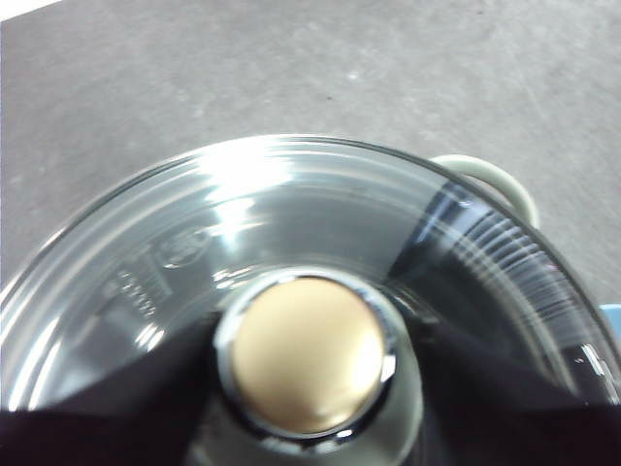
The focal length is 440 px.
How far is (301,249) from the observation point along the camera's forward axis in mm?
191

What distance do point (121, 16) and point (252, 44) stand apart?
148mm

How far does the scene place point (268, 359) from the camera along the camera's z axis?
10.6cm

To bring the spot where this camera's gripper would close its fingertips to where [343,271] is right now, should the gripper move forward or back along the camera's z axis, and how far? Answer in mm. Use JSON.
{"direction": "forward", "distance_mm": 59}

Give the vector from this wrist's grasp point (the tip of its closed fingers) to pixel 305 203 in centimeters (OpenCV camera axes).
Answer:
(-0.5, -4.0, 5.4)

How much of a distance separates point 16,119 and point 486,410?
45.5cm

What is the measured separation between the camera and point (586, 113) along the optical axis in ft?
1.39

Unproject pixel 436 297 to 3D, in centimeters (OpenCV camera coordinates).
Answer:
(4.8, 2.6, 18.0)

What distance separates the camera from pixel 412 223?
181 mm

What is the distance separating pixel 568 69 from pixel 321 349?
0.47 m

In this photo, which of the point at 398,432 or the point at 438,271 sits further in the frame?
the point at 438,271

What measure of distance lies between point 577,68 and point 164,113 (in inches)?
16.33

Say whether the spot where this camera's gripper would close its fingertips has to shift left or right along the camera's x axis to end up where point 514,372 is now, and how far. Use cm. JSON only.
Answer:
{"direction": "right", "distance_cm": 4.1}

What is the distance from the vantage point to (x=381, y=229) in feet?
0.60

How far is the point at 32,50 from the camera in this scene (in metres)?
0.44

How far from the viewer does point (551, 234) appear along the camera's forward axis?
35.6 cm

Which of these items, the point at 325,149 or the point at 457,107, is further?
the point at 457,107

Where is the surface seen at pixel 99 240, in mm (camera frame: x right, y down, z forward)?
(-83, 3, 169)

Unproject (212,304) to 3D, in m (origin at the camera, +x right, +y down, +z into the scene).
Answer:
(-0.045, 0.030, 0.188)

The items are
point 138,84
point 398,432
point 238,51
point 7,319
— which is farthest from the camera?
point 238,51

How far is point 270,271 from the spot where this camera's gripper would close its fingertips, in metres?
0.06

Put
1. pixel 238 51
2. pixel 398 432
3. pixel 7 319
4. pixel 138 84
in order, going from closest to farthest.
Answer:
pixel 398 432, pixel 7 319, pixel 138 84, pixel 238 51

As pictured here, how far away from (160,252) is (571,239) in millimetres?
318

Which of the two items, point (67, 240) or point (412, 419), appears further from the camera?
point (67, 240)

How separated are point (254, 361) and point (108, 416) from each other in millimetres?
36

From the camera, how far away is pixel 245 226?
0.19 metres

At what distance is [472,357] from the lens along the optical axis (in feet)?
0.32
